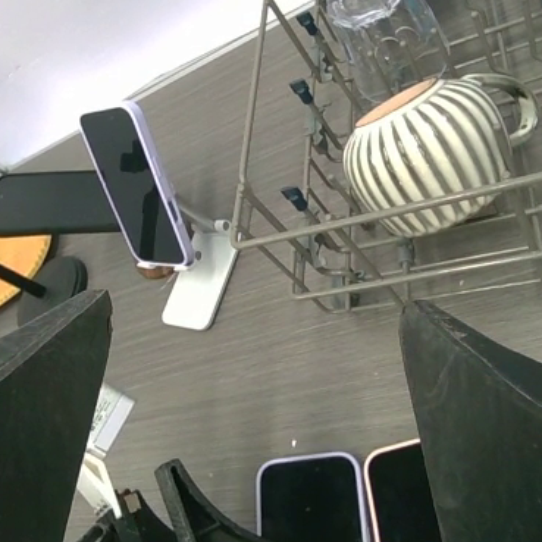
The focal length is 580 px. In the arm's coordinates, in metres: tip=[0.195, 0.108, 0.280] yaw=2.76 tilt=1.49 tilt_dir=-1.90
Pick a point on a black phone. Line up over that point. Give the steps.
Black phone: at (406, 536)
Spot straight below the gripper: (526, 490)
Error right in the picture ≈ -0.072 m
Error up in the picture ≈ -0.020 m
Picture right, in the arm's axes = (cos(yaw), sin(yaw)) = (cos(2.76), sin(2.76)) = (-0.928, 0.372)
Picture up, in the arm's axes = (-sin(yaw), cos(yaw)) = (-0.372, -0.928)
Move = error right × picture right + error up × picture up = -0.072 × (-0.928, 0.372) + (-0.020) × (-0.372, -0.928) = (0.074, -0.008) m
Goal = tip + move = (0.195, 0.108) + (0.074, -0.008) = (0.269, 0.100) m
Distance to move = √(0.074² + (-0.008)²) = 0.074 m
Lined up to begin with (within 0.02 m)? 0.074 ≥ 0.02, so no
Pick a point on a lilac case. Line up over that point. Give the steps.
Lilac case: at (165, 187)
Spot straight below the gripper: (526, 490)
Error right in the picture ≈ -0.201 m
Error up in the picture ≈ 0.240 m
Picture right, in the arm's axes = (cos(yaw), sin(yaw)) = (cos(2.76), sin(2.76)) = (-0.928, 0.372)
Picture up, in the arm's axes = (-sin(yaw), cos(yaw)) = (-0.372, -0.928)
Move = error right × picture right + error up × picture up = -0.201 × (-0.928, 0.372) + 0.240 × (-0.372, -0.928) = (0.097, -0.297) m
Goal = tip + move = (0.195, 0.108) + (0.097, -0.297) = (0.292, -0.189) m
Distance to move = √(0.097² + (-0.297)²) = 0.312 m
Lined up to begin with (within 0.02 m)? 0.312 ≥ 0.02, so no
